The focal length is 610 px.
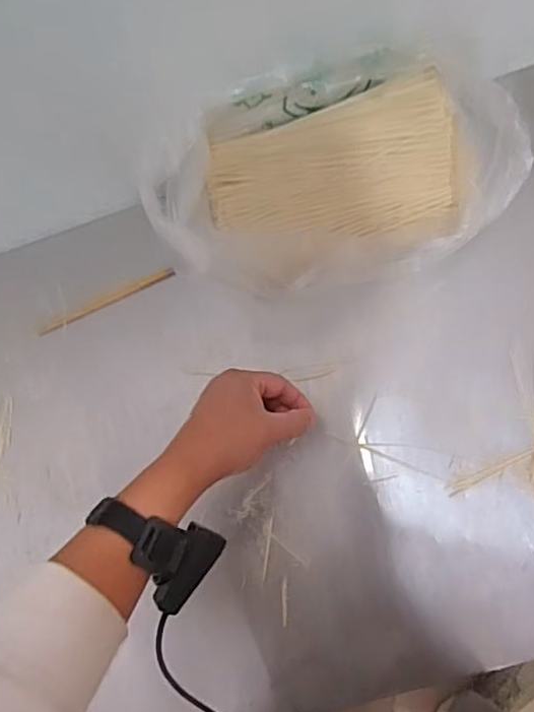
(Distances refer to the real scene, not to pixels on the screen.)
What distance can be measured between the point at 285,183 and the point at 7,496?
463 mm

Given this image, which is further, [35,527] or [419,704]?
[419,704]

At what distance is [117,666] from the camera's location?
2.272 feet

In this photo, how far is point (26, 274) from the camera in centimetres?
71.5

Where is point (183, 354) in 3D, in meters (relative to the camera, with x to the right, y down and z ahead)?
(-0.094, 0.001, 0.691)

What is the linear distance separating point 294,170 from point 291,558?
40.5 centimetres

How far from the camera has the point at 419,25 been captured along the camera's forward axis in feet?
1.998

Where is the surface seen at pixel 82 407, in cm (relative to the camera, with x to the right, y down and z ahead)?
(-21.0, 6.1, 69.8)

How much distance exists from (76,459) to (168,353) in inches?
6.28

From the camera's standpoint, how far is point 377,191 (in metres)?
0.631

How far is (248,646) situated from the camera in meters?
0.632

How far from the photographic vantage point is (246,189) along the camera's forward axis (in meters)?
0.640

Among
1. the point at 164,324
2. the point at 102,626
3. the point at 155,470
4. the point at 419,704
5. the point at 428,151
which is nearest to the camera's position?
the point at 102,626

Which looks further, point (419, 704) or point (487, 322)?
point (419, 704)

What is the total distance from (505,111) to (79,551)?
53.1cm

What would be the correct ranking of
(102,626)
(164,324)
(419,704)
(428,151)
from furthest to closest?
1. (419,704)
2. (164,324)
3. (428,151)
4. (102,626)

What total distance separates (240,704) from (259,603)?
0.103 metres

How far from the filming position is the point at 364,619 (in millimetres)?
621

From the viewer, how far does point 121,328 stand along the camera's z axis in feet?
2.316

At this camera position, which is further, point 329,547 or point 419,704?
point 419,704

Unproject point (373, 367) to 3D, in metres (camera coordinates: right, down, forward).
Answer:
(0.116, 0.014, 0.662)

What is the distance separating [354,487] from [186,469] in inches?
9.85

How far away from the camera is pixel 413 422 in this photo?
0.646 metres
